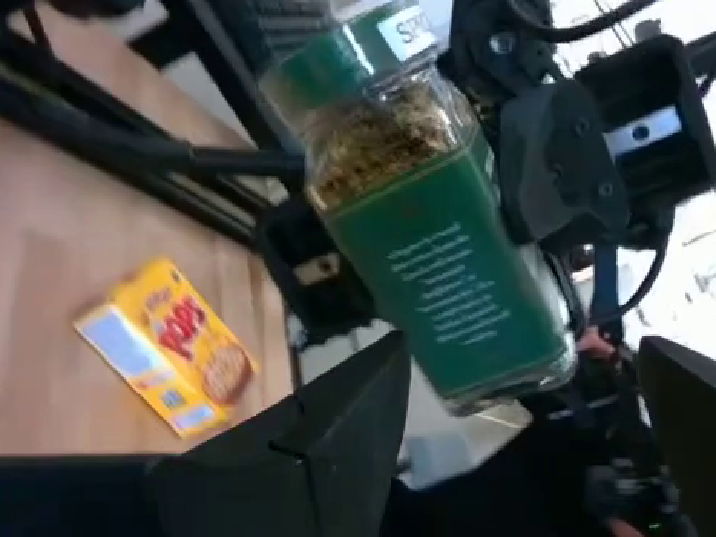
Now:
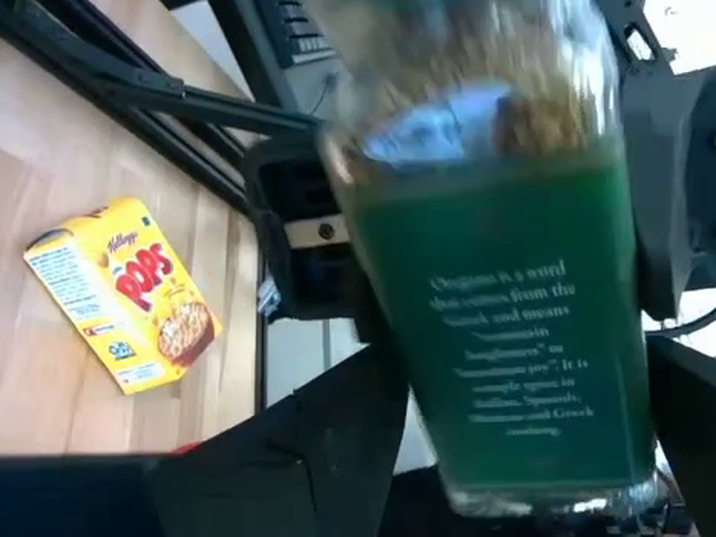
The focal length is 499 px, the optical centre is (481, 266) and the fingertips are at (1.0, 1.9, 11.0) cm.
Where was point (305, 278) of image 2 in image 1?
[320, 304]
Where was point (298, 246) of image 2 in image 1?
[308, 283]
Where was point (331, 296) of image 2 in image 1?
[347, 316]
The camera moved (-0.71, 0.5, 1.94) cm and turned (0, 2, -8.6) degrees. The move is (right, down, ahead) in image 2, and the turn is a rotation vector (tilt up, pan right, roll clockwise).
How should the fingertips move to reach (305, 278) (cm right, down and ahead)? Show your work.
Same point in image 1: (320, 304)
Lens distortion: small
Without the rotation = (320, 304) rotated by (0, -2, 8.6) degrees = (297, 278)
Disparity in x = 297 - 305 = -8 px, too small to triangulate
Estimated depth ≈ 17.6 cm
Right of the camera = (x - centre x) × depth / focal length = (305 - 481) × 17.6 / 499 = -6.2 cm
Down from the camera = (y - centre y) × depth / focal length = (278 - 266) × 17.6 / 499 = 0.4 cm
From the fingertips = (right, down, depth) - fingertips = (-6.2, 0.4, 17.6) - (1.0, 1.9, 11.0) = (-7.2, -1.5, 6.6) cm
Between the fingers? no
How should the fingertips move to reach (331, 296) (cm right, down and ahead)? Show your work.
Same point in image 1: (347, 316)
Lens distortion: small
Without the rotation = (347, 316) rotated by (0, -2, 8.6) degrees = (322, 294)
Disparity in x = 322 - 331 = -9 px, too small to triangulate
Estimated depth ≈ 17.9 cm
Right of the camera = (x - centre x) × depth / focal length = (331 - 481) × 17.9 / 499 = -5.4 cm
Down from the camera = (y - centre y) × depth / focal length = (296 - 266) × 17.9 / 499 = 1.1 cm
From the fingertips = (right, down, depth) - fingertips = (-5.4, 1.1, 17.9) - (1.0, 1.9, 11.0) = (-6.4, -0.8, 6.9) cm
Between the fingers? no
